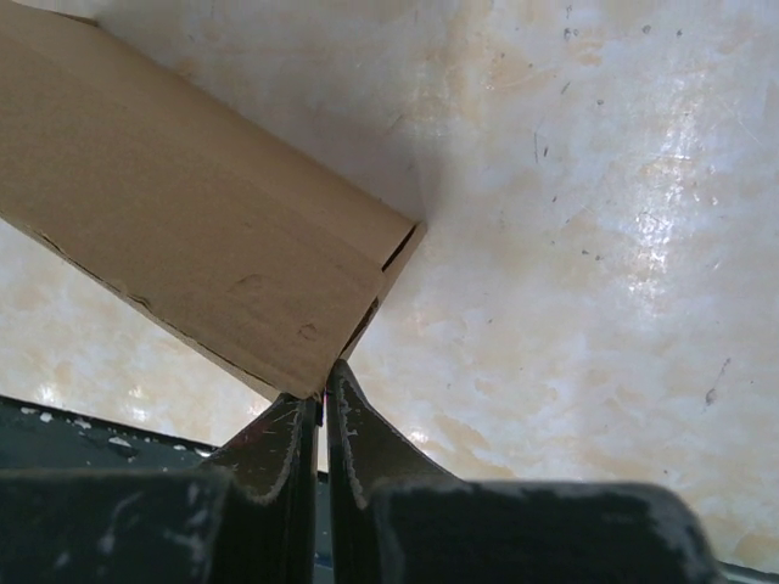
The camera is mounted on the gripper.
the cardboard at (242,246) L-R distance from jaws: Left 20 mm
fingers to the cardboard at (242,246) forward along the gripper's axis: 13 mm
